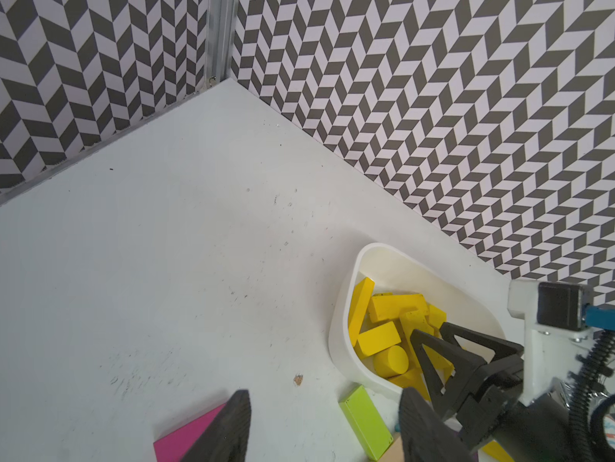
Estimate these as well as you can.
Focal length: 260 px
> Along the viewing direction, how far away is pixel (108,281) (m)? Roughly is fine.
0.25 m
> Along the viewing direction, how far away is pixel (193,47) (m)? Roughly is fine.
0.44 m
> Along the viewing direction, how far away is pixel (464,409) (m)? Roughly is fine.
0.21 m
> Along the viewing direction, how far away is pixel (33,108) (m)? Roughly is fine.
0.28 m
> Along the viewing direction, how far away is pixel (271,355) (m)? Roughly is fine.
0.27 m
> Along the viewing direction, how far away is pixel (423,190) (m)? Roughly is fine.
0.52 m
